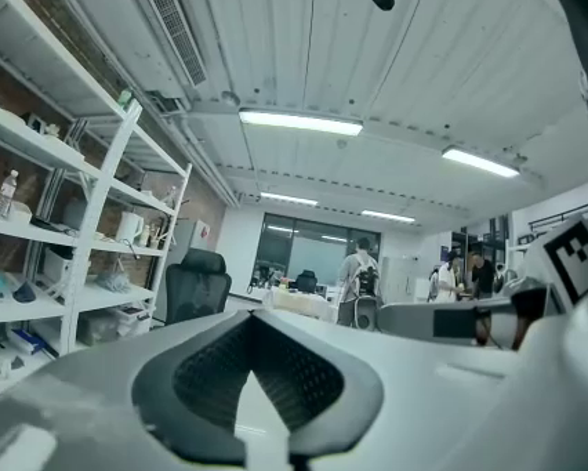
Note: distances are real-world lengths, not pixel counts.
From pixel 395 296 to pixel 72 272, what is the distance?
5.643m

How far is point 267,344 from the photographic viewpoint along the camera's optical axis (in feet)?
0.332

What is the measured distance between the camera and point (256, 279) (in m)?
4.988

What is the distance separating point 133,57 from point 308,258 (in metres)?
4.897

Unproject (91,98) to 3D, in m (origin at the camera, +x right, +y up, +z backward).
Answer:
(-1.144, 0.781, -0.684)

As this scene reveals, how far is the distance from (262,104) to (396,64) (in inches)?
55.11

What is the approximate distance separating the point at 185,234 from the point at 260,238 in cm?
274.5

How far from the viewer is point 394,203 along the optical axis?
397.2cm

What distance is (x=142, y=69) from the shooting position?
1.147 metres

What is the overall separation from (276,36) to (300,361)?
6.446 feet

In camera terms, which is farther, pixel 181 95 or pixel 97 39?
pixel 181 95

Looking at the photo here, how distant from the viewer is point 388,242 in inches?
213.49

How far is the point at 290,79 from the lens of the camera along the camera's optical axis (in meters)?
1.671

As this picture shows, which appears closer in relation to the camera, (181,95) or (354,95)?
(181,95)

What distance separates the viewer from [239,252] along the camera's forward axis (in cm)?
500.8

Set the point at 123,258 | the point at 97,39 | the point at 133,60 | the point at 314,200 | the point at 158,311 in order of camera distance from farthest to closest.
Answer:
the point at 314,200, the point at 158,311, the point at 123,258, the point at 133,60, the point at 97,39

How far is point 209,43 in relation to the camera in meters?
1.244

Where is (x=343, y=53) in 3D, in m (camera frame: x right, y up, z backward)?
(0.480, 1.437, -1.344)

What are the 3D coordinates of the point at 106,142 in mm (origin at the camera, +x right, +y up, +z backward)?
(-1598, 778, -1229)

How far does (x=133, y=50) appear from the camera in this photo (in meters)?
0.933

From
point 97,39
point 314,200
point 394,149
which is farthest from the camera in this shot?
point 314,200

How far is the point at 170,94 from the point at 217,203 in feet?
10.556

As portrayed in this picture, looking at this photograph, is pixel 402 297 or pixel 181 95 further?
pixel 402 297
